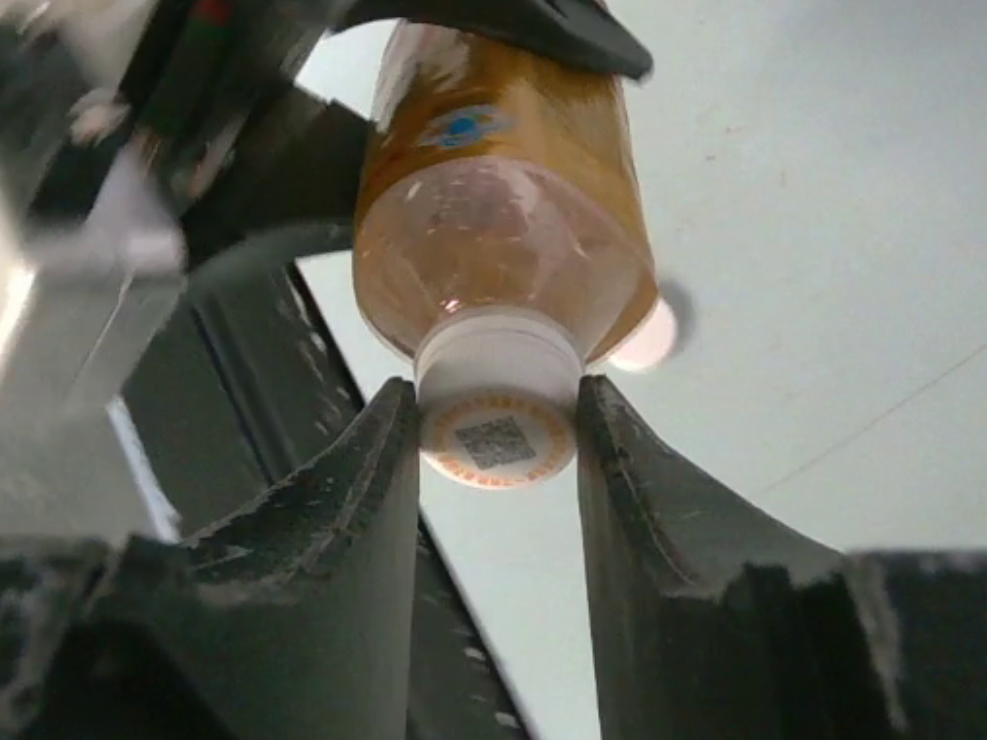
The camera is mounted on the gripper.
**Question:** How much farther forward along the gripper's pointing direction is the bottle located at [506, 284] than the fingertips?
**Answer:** The approach depth from the fingertips to the bottle located at [506, 284] is about 0.7in.

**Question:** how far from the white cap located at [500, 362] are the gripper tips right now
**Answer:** The white cap located at [500, 362] lies roughly 0.4in from the fingertips.

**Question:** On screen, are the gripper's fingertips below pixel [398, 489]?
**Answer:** No.

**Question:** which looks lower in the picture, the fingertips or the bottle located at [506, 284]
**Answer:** In the picture, the fingertips appear lower than the bottle located at [506, 284].

